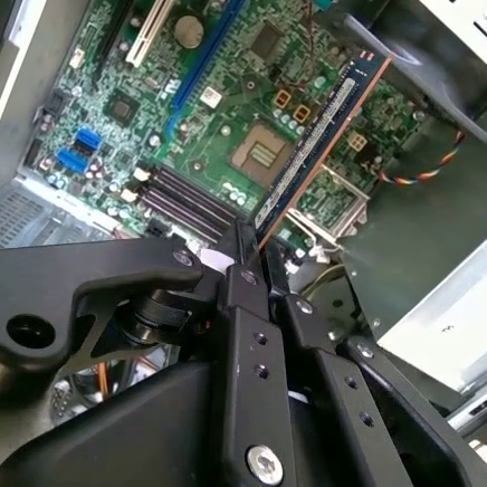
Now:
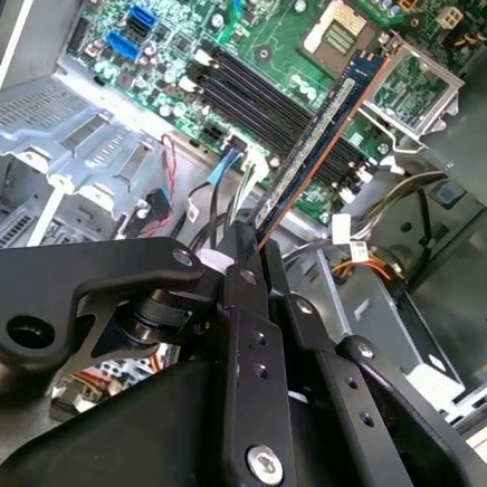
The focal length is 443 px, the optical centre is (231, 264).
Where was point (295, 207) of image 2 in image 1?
hidden
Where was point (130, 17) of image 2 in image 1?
[77, 139]
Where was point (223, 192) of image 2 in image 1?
hidden
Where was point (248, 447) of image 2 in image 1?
on the gripper
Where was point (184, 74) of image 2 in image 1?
[127, 184]
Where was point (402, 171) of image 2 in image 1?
[327, 260]
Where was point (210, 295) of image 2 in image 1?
on the gripper
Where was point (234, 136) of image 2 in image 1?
[173, 234]
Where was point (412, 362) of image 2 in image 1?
hidden
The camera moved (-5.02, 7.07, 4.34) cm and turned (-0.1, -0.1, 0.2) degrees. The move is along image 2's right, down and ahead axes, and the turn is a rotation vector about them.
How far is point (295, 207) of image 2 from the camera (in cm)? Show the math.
Match in image 1: hidden, so can't triangulate
Estimated depth: about 38.4 cm
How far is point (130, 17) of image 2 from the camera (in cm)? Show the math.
Match in image 1: (77, 139)
Lens distortion: small
Without the rotation = (77, 139) rotated by (0.1, 0.1, -0.2) degrees = (77, 139)
Parallax in y = 139 - 17 = 122 px
Pixels from centre = 139 - 264 = -125 px
Depth = (focal length * move down - pixels from centre * move ahead) / parallax = (443 * 7.07 - (-125) * 4.34) / 122 = (3132.01 - (-542.5)) / 122 = 3674.51 / 122 = 30.1 cm
